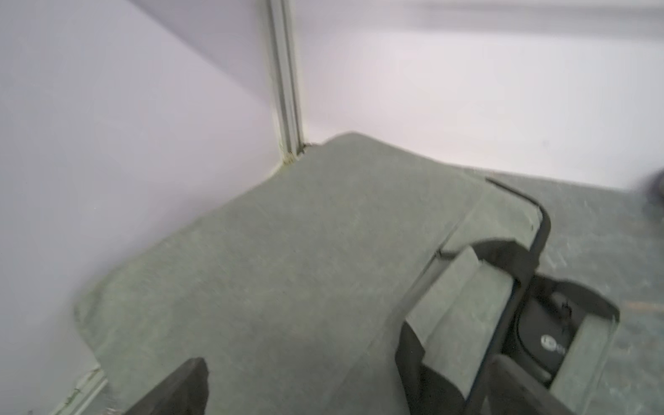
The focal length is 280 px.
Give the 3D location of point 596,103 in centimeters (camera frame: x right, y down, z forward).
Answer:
(34.2, -12.5, 35.7)

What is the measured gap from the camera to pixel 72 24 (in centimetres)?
24.2

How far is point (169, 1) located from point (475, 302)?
16.21 inches

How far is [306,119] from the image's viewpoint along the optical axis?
515mm

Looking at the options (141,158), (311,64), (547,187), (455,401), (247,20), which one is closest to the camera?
(455,401)

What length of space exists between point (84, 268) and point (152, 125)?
0.15 meters

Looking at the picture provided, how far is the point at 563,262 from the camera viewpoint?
11.18 inches

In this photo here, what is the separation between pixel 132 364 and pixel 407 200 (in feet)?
0.92

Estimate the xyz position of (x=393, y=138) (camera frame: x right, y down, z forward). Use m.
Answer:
(0.103, -0.108, 0.473)

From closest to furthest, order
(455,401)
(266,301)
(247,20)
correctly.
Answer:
(455,401), (266,301), (247,20)

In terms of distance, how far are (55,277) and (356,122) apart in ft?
1.35

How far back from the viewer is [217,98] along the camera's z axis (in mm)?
388

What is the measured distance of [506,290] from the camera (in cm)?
22.6

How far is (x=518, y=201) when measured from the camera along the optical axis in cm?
31.4

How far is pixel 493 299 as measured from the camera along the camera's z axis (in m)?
0.22

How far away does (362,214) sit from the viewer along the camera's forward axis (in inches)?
12.05

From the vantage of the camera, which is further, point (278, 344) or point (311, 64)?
point (311, 64)

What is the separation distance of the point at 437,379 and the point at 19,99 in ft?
1.15

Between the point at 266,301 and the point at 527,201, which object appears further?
the point at 527,201

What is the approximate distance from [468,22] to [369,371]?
1.307 ft

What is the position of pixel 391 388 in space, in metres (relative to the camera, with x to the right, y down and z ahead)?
(0.038, 0.108, 0.176)

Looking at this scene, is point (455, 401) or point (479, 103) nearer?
point (455, 401)

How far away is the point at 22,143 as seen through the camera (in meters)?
0.22
